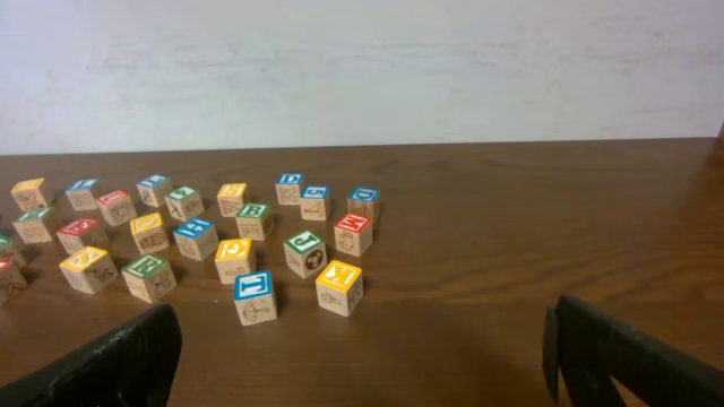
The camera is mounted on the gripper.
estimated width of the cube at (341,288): 4.1 centimeters
